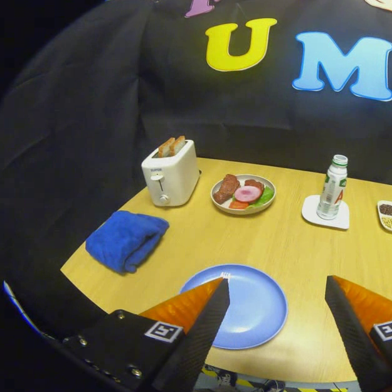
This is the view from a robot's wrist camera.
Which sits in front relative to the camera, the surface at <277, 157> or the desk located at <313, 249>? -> The desk located at <313, 249>
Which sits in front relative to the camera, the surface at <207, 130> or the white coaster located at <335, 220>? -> The white coaster located at <335, 220>
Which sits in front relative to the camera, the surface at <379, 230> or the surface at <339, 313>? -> The surface at <339, 313>
